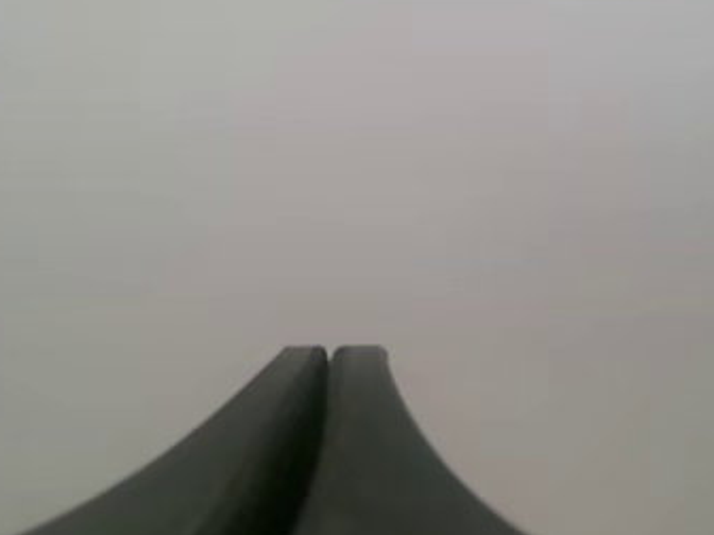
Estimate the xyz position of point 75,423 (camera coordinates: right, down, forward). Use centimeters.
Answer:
(-15.1, 8.3, 46.9)

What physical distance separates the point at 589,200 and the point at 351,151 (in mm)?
122

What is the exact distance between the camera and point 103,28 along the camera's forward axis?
0.399 meters

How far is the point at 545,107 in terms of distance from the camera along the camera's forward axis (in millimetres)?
394

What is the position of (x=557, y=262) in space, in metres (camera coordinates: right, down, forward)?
(0.103, -0.003, 0.419)

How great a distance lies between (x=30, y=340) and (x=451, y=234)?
0.229 meters

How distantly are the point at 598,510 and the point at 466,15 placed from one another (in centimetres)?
27.8

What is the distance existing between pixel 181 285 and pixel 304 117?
110 mm

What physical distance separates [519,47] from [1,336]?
308mm

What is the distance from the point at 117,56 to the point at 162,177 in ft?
0.206

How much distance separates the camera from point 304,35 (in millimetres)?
394

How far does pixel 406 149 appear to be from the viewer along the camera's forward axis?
1.337ft

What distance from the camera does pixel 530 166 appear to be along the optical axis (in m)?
0.405

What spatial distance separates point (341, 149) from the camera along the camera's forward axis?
1.347ft

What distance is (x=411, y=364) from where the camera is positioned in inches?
17.42

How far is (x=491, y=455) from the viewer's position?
45.7cm

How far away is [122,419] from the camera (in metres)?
0.465

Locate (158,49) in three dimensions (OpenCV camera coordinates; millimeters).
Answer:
(-96, -106, 400)
